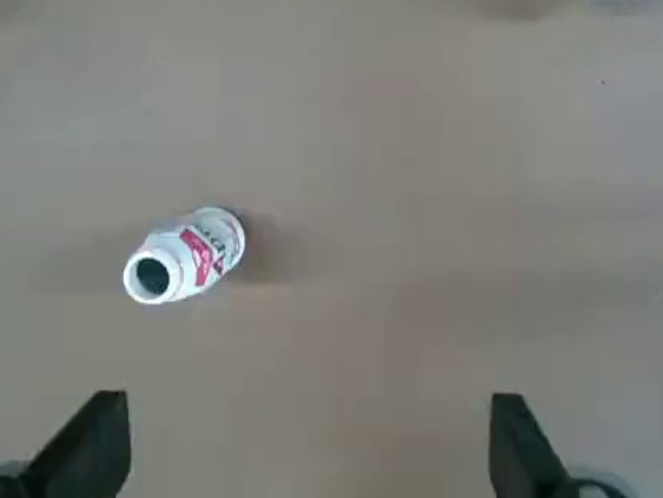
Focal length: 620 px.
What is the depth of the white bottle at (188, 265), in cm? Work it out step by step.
Real size ~ 5.8 cm
Opposite edges: (168, 226), (202, 292)
Apparent size = sqrt((202 - 168)**2 + (292 - 226)**2) = 74 px
Distance = focal length * real size / apparent size = 620 * 5.8 / 74 = 48.6 cm
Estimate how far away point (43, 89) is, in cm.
60.9
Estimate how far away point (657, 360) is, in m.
0.62
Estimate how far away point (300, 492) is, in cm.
63.8
